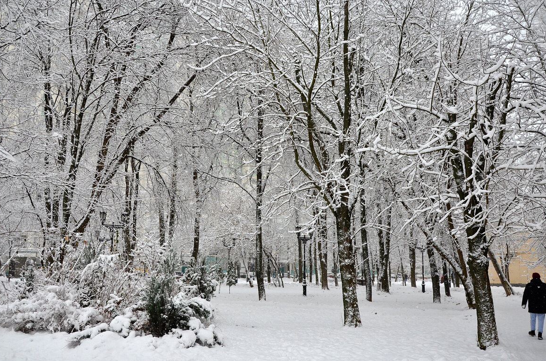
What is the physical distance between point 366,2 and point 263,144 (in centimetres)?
549

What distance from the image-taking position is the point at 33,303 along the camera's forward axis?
723 cm

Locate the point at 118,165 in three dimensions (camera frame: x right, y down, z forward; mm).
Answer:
(-5296, -533, 12622)

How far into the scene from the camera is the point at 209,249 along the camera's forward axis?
37388mm

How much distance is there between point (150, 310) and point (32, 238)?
12.7m

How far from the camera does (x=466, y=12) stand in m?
9.29

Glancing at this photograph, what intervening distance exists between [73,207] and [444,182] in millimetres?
10515

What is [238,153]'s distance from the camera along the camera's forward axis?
17.9 metres

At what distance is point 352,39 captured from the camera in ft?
29.0

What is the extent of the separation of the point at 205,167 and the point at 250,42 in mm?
7835

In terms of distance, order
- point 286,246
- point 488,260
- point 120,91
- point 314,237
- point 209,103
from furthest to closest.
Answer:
1. point 286,246
2. point 314,237
3. point 209,103
4. point 120,91
5. point 488,260

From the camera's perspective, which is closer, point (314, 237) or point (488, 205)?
point (488, 205)

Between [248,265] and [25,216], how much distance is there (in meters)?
40.0

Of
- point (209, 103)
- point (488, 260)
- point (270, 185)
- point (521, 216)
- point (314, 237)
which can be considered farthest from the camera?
point (314, 237)

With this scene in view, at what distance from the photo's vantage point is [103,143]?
41.0 ft

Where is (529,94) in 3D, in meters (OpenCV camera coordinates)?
(5.38, -1.81, 7.67)

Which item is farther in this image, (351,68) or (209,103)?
(209,103)

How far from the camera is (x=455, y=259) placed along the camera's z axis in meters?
16.0

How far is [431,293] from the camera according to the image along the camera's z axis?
26811 millimetres

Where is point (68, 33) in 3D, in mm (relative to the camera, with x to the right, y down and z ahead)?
(-5083, -3679, 9178)

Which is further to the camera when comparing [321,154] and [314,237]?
[314,237]

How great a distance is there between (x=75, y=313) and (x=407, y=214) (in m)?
11.1

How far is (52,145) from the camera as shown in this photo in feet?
30.0
